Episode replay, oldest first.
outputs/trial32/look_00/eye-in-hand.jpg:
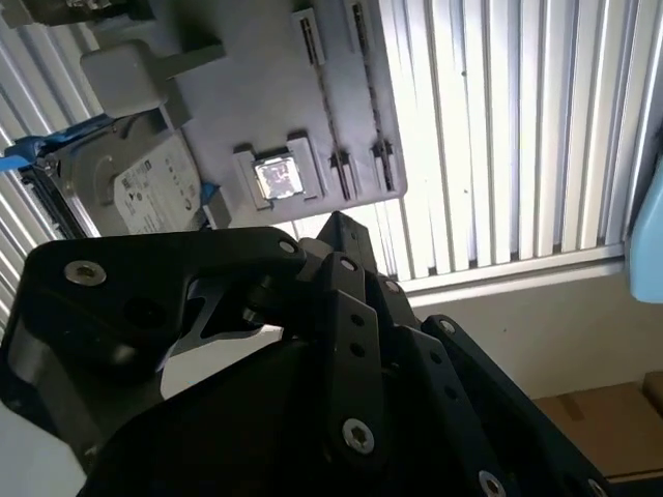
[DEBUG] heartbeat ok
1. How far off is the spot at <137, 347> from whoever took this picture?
That's 2.6 in.
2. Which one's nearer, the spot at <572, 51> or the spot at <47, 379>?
The spot at <47, 379> is closer.
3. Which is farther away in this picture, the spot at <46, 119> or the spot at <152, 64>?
The spot at <46, 119>.
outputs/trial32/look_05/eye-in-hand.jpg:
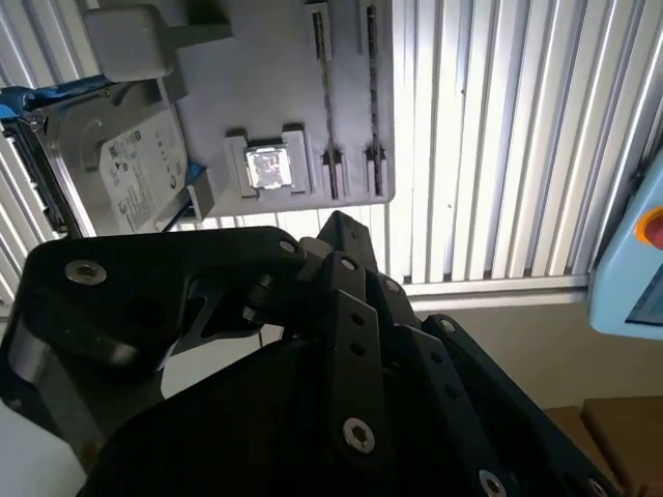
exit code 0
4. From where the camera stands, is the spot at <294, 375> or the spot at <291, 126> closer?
The spot at <294, 375> is closest.
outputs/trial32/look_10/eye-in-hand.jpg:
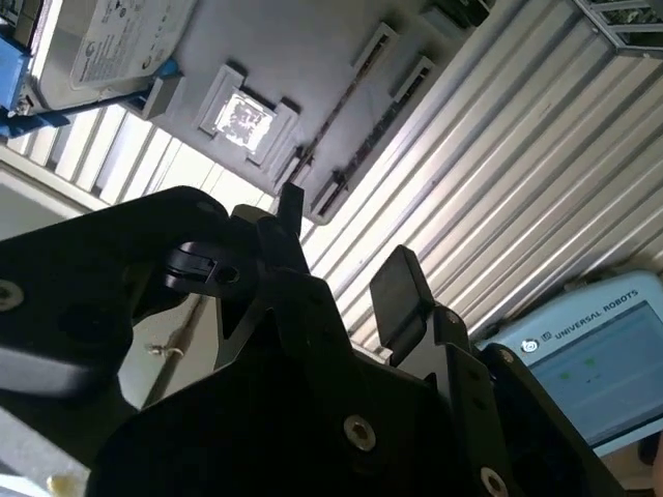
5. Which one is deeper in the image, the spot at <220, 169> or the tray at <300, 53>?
The spot at <220, 169>, by depth.
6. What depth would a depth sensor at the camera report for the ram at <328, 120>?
Looks like 12.6 in.
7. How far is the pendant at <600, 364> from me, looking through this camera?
That's 16.0 in.
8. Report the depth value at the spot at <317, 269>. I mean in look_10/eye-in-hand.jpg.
About 15.6 in.
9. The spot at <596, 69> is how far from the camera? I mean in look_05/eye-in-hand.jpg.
Roughly 12.2 in from the viewpoint.
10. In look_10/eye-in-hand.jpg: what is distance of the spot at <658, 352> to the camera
15.6 in, roughly.
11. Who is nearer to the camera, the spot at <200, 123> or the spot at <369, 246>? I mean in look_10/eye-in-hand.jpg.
The spot at <200, 123> is closest.
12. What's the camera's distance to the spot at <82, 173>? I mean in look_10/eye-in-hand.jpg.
It's roughly 13.9 in from the lens.
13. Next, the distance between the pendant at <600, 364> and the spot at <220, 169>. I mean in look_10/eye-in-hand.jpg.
roughly 16.2 in
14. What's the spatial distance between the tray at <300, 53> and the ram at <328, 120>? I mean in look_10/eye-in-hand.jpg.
2.1 in
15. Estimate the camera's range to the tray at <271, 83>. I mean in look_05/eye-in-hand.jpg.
Depth: 12.3 in.
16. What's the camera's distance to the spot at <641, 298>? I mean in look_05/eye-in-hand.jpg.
Close to 15.0 in.
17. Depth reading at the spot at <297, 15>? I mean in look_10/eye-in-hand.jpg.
Roughly 11.3 in from the viewpoint.
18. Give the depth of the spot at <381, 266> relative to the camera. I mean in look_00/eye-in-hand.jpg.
I'd estimate 16.1 in.
